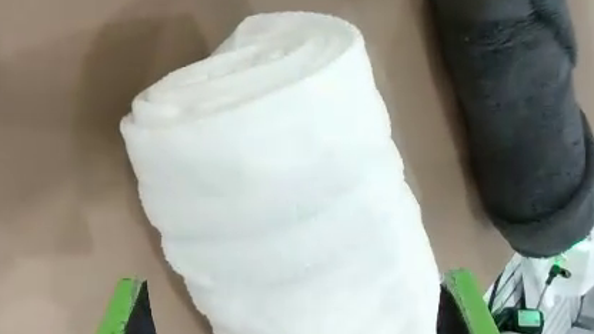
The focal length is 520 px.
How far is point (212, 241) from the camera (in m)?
0.157
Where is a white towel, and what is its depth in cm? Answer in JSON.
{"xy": [289, 223], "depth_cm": 14.8}
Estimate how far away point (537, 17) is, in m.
0.241
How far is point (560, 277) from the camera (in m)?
0.681
